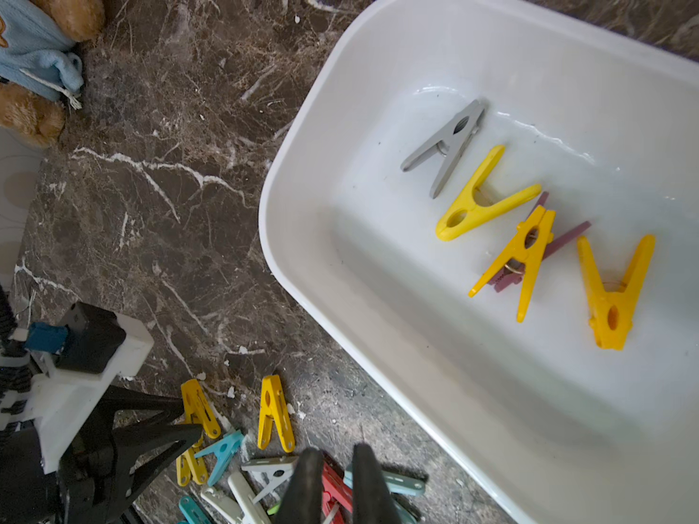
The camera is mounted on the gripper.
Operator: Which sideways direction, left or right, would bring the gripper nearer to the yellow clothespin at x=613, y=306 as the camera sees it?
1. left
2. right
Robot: 2
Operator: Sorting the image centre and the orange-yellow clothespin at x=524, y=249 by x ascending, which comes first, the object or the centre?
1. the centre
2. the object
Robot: 1
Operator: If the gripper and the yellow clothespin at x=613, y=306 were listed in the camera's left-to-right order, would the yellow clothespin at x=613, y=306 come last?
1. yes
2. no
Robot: 1
